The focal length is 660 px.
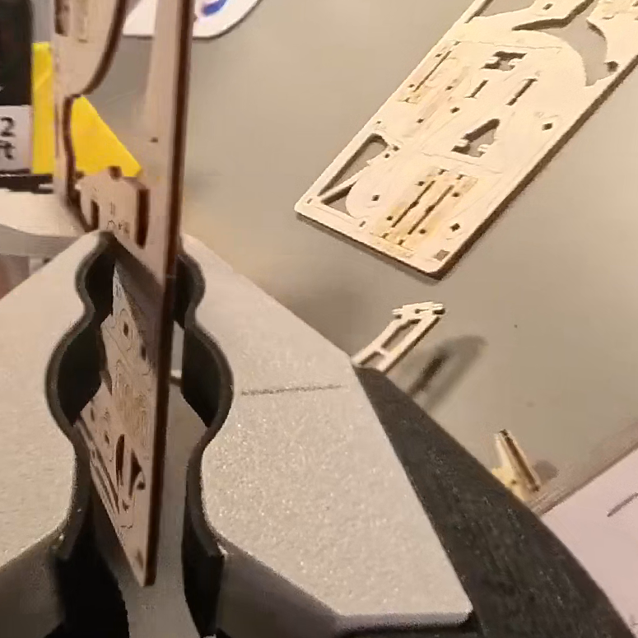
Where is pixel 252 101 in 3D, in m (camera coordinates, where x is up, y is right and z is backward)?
(0.130, -0.044, -0.397)

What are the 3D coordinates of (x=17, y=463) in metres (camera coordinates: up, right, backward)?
(-0.018, -0.036, -0.074)

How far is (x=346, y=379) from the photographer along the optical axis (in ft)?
0.322

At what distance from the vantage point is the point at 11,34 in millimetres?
252

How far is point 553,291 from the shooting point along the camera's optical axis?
22.8cm

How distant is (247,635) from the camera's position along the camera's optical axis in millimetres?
74

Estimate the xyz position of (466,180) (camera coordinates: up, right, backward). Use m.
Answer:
(0.052, 0.049, -0.268)

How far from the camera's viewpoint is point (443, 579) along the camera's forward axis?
0.242 feet

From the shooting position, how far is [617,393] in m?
0.201

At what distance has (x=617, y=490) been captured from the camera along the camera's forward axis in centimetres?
12.7

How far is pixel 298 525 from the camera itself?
0.075 meters

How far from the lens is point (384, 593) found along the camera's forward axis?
7.1 centimetres
